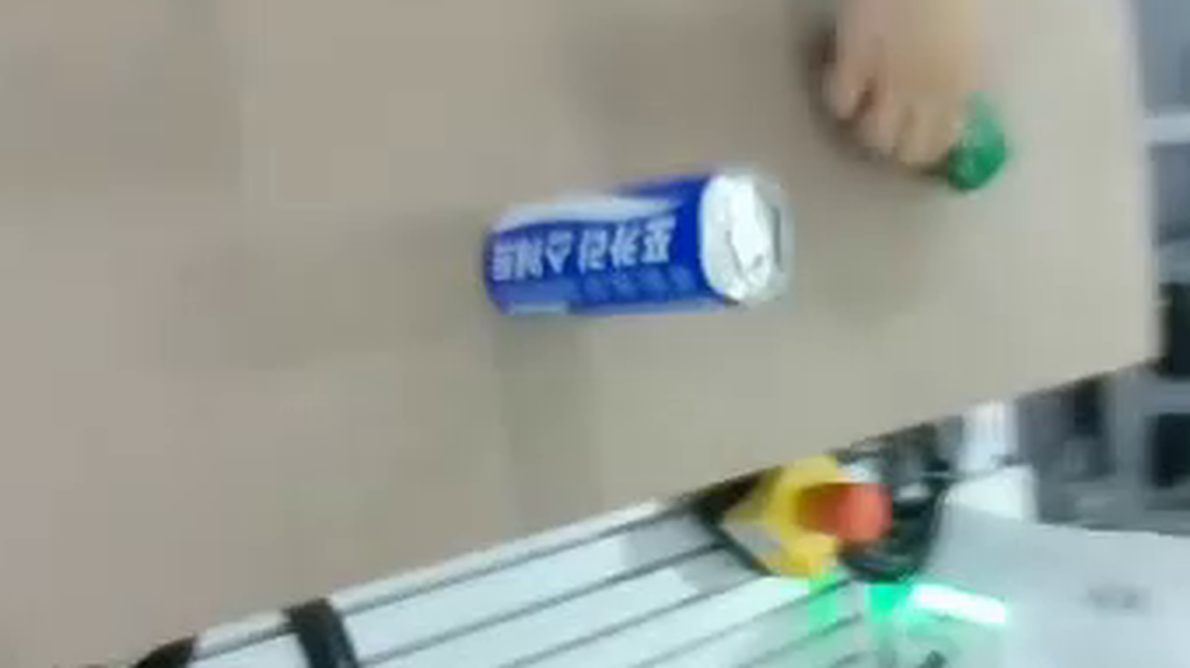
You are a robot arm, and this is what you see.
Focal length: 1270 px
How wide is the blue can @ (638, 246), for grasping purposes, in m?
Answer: 0.05 m
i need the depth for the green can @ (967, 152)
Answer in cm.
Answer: 70 cm
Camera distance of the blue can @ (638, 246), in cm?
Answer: 47 cm
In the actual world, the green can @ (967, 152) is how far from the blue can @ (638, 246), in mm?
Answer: 337 mm
